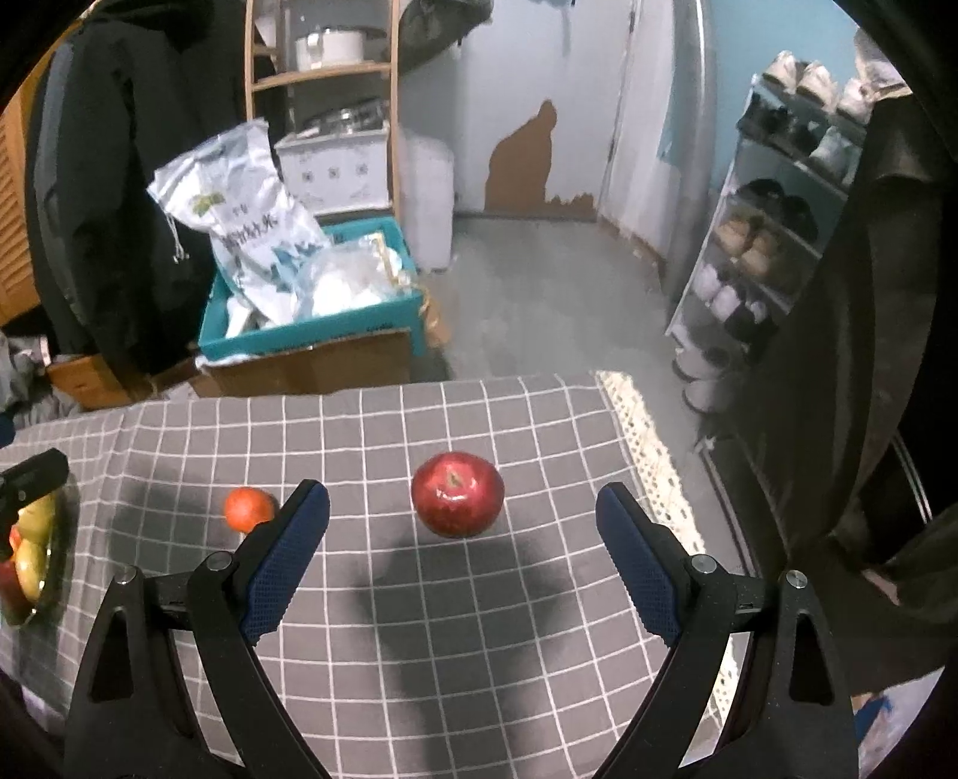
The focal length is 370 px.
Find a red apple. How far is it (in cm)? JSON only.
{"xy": [458, 495], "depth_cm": 25.9}
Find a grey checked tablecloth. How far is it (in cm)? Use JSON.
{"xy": [455, 648], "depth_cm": 23.0}
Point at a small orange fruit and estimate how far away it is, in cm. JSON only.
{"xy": [250, 508], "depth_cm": 25.4}
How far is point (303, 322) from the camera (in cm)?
47.2
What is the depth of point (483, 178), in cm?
141.5
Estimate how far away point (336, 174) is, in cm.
59.4
